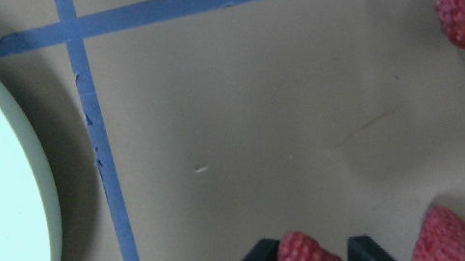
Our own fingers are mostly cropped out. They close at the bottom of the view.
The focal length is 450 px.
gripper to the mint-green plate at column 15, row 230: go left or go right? Left, as far as I can tell.
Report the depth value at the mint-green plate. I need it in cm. The camera is 23.2 centimeters from the mint-green plate.
